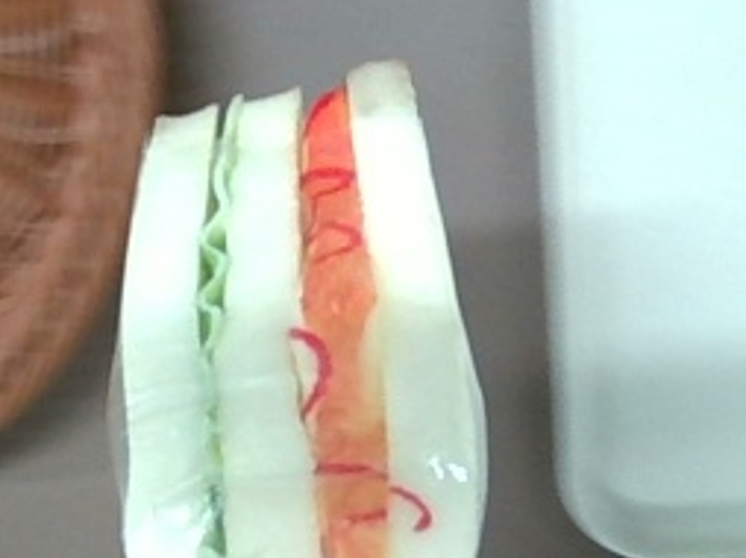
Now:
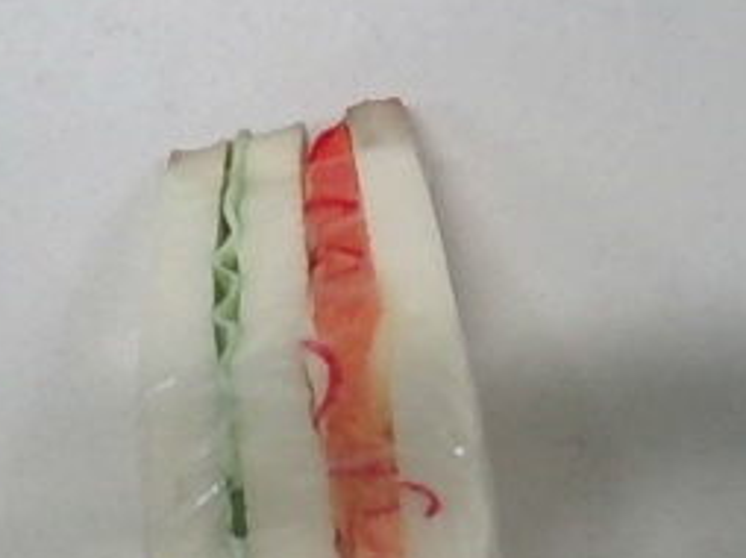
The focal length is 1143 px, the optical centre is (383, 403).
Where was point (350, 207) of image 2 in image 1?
moved
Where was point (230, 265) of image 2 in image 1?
moved
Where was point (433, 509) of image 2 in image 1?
moved
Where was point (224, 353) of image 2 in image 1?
moved
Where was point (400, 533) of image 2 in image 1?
moved
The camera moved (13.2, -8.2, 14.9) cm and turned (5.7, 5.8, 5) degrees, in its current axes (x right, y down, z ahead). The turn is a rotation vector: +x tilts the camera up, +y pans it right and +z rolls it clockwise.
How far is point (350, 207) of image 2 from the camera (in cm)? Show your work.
In image 1: it moved, so can't triangulate
Estimated depth: about 19.7 cm
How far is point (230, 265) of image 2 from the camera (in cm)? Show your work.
In image 1: it moved, so can't triangulate
Estimated depth: about 19.2 cm
